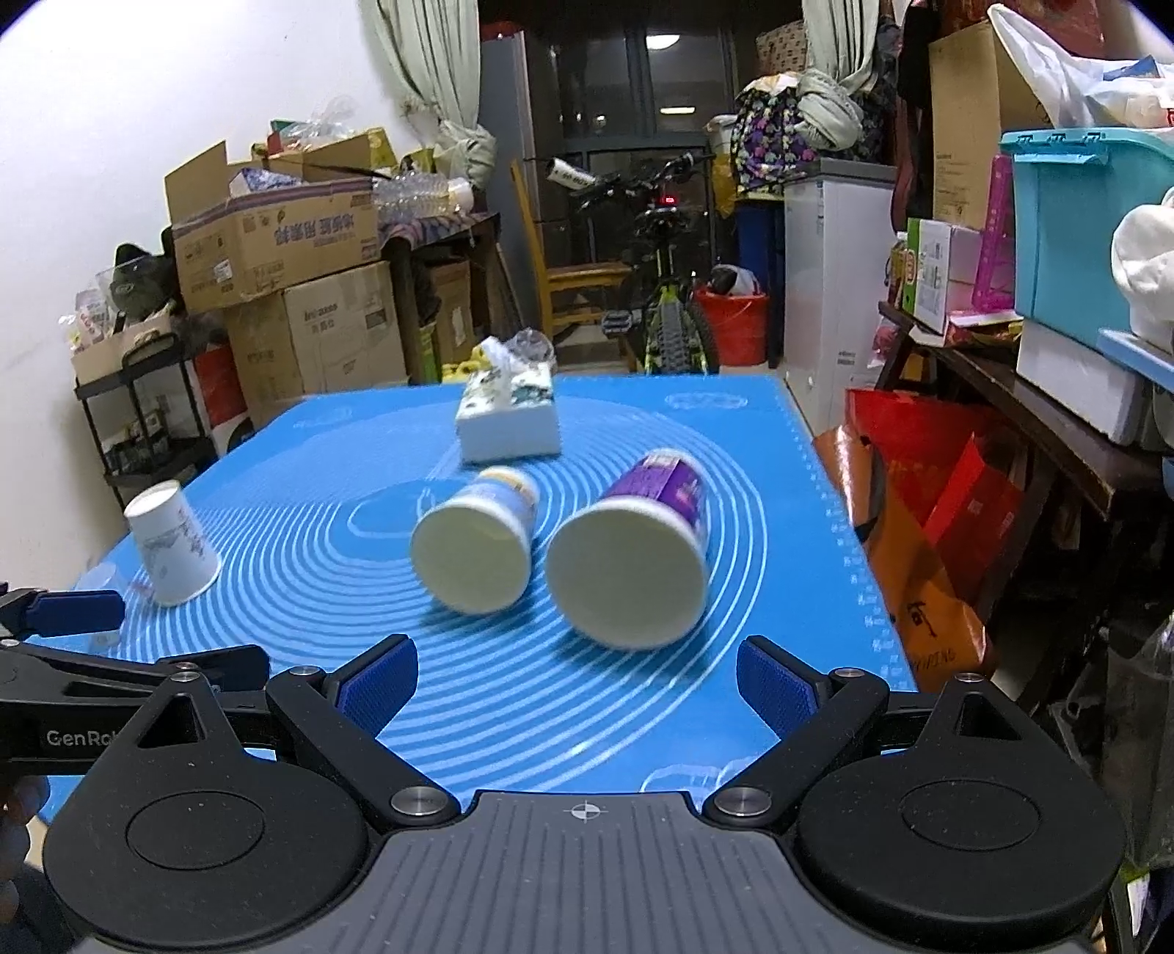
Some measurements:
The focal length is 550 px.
**Question:** To end up at the black shelf rack at pixel (185, 455), should the bicycle at pixel (670, 329) be nudged left or right?
(1) left
(2) right
**Answer:** (1)

**Question:** Is the tissue box at pixel (507, 415) to the left or right of the white paper cup at pixel (181, 564) in the image?
(1) left
(2) right
**Answer:** (2)

**Question:** Is the measured width of the tissue box at pixel (507, 415) below 20 cm?
(1) No
(2) Yes
**Answer:** (2)

**Question:** What vertical direction in the picture is the white paper cup at pixel (181, 564) from the bicycle at pixel (670, 329), up or down?
(1) down
(2) up
**Answer:** (1)

**Question:** Moving the tissue box at pixel (507, 415) so it sits at the black shelf rack at pixel (185, 455): farther from the camera, or closer to the camera?
(1) closer
(2) farther
**Answer:** (2)

